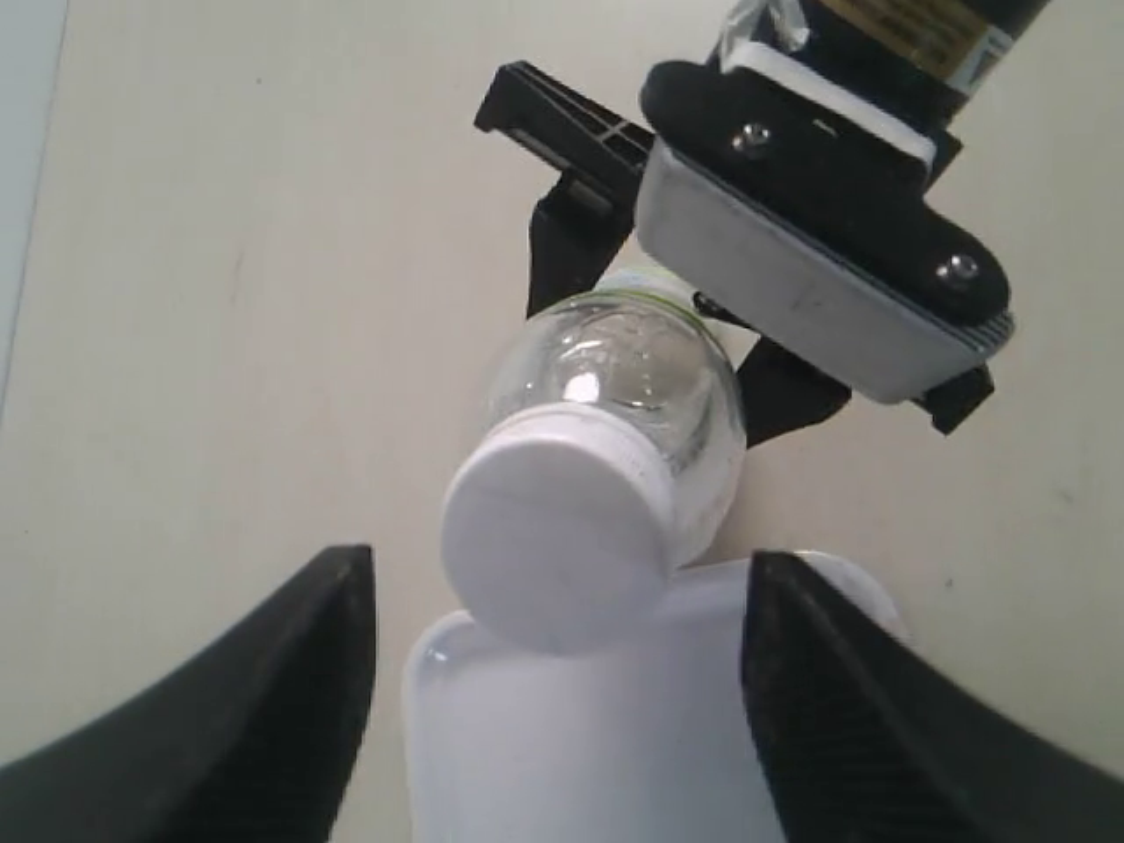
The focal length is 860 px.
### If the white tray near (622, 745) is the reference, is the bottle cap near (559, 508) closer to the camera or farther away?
Closer

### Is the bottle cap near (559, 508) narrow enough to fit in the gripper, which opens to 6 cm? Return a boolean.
True

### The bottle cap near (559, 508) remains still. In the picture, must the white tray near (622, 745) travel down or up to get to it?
Up

